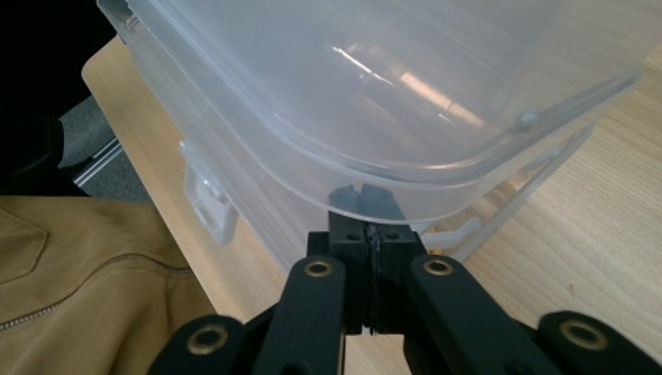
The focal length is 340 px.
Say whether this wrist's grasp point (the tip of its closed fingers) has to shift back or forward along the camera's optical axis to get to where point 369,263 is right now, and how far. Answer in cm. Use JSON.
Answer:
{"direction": "back", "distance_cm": 2.9}

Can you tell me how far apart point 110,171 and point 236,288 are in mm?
1339

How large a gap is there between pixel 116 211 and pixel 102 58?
286mm

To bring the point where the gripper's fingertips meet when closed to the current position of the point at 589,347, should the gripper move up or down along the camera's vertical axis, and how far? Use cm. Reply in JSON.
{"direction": "down", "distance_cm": 1.8}

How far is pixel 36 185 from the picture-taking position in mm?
397

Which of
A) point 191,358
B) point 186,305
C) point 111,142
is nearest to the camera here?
point 191,358

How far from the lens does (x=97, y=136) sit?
1.48 metres

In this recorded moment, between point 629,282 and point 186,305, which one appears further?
point 186,305

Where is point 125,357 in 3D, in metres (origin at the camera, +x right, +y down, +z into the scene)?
(-0.147, 0.122, 0.241)

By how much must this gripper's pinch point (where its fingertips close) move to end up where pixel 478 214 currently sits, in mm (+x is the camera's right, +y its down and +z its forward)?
(105, 14, 148)

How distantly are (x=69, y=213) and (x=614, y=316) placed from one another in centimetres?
46.9

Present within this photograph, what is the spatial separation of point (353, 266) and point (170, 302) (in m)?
0.28

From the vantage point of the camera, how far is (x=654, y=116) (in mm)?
255

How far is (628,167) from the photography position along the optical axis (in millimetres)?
248

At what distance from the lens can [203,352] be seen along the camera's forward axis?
5.2cm

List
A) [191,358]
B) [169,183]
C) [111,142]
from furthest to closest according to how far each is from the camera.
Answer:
[111,142] > [169,183] > [191,358]

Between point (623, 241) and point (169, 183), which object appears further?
point (169, 183)

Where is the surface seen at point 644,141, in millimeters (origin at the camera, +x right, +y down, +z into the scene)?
(234, -34, 251)

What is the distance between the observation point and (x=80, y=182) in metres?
1.39

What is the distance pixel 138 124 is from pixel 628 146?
495 mm

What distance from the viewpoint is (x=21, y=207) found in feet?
1.12

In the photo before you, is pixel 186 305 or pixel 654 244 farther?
pixel 186 305

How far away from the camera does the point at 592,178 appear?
252mm

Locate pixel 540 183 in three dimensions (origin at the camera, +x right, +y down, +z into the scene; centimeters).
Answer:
(16.2, -0.3, 26.0)

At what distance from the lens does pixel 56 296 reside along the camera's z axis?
10.51 inches

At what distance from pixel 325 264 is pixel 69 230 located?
1.168ft

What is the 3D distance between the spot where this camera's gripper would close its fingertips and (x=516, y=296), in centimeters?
18.8
